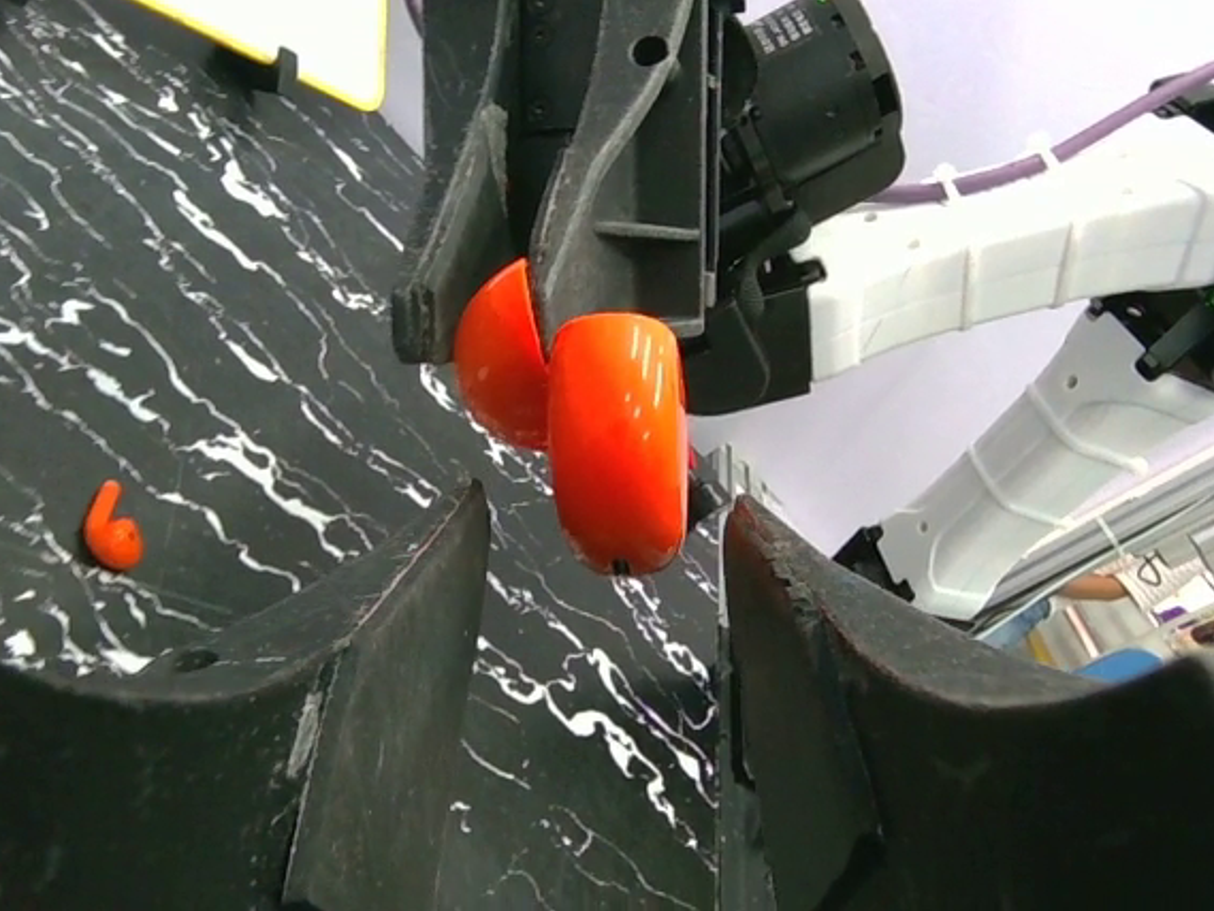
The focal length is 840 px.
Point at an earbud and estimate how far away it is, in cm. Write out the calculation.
Pixel: (116, 545)
Endpoints: (95, 497), (127, 570)
Size in the image = √((127 − 95)² + (570 − 497)²) = 80 px
Actual size ≈ 2.8 cm
Depth = focal length × actual size ÷ size in the image = 840 × 2.8 ÷ 80 = 29.4 cm
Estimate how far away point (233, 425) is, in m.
0.352
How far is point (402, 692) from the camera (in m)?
0.096
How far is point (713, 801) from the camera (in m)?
0.464
